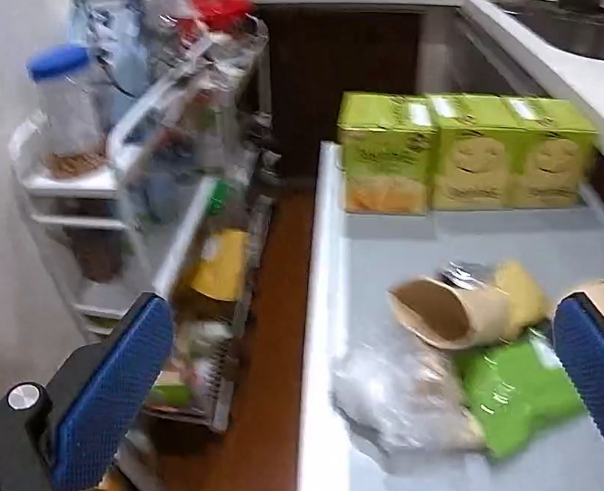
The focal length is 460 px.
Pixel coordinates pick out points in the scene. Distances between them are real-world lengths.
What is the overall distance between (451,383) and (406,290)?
0.096 meters

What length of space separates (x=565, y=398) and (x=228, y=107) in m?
0.923

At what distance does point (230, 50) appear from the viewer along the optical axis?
1044mm

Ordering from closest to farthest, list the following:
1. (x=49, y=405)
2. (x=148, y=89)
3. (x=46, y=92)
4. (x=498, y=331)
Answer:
1. (x=49, y=405)
2. (x=498, y=331)
3. (x=46, y=92)
4. (x=148, y=89)

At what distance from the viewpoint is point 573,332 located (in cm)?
9.5

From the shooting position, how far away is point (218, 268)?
103.3cm

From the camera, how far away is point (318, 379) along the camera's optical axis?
36.5 centimetres

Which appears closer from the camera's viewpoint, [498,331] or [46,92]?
[498,331]

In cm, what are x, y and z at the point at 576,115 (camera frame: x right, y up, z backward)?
(34.3, 15.5, -48.8)

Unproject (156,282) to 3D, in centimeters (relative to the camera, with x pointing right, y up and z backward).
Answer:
(-26.2, -7.1, -80.4)

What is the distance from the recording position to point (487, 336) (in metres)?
0.330

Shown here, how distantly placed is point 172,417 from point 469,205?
79.4cm

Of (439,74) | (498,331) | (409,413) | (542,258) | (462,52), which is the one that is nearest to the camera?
(409,413)

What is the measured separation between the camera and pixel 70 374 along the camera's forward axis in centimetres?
8.1

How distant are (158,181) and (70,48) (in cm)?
36.0

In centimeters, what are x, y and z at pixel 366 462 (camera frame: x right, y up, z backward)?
(4.3, -16.6, -32.1)

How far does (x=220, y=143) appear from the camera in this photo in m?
1.017

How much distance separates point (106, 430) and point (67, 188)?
585mm

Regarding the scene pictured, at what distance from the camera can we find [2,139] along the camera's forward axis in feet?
1.817

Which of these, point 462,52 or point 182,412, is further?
point 462,52

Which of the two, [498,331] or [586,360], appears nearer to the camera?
[586,360]

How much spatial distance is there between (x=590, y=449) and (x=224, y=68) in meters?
0.973

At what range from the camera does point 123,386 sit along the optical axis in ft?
0.294
